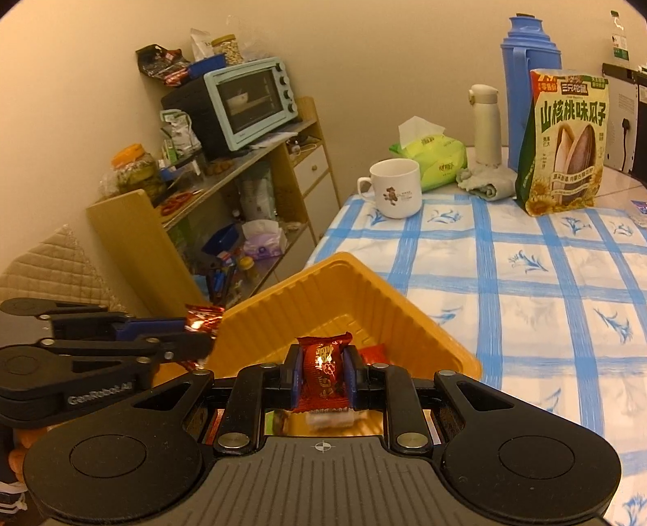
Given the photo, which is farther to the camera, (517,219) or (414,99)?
(414,99)

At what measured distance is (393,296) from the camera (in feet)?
0.92

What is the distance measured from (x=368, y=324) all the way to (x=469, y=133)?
3.444 ft

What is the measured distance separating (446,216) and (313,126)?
0.97m

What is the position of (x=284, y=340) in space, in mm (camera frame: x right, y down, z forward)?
(-45, 90, 345)

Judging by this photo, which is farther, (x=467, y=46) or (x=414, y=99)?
(x=414, y=99)

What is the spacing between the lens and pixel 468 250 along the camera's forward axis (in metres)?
0.40

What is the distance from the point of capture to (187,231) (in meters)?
1.11

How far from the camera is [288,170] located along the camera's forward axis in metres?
1.10

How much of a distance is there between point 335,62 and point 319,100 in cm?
19.1

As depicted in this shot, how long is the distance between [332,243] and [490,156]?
1.437 ft

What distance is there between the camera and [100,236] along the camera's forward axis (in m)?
0.79

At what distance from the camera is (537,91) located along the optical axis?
0.969ft

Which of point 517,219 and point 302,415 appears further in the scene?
point 517,219

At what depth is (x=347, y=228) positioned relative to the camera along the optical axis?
52.2cm

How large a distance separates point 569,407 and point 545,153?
357 mm

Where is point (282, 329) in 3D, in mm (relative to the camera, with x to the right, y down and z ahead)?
(-47, 76, 341)

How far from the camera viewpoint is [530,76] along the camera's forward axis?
288 millimetres

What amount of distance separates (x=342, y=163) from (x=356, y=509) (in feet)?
4.66

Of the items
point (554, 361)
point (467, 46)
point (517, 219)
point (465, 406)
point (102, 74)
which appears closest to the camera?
point (465, 406)

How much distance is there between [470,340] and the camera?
28.9 centimetres

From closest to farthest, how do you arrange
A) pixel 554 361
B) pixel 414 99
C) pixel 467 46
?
pixel 554 361
pixel 467 46
pixel 414 99

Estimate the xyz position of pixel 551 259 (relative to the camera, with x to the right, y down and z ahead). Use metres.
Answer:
(0.321, -0.010, 0.342)
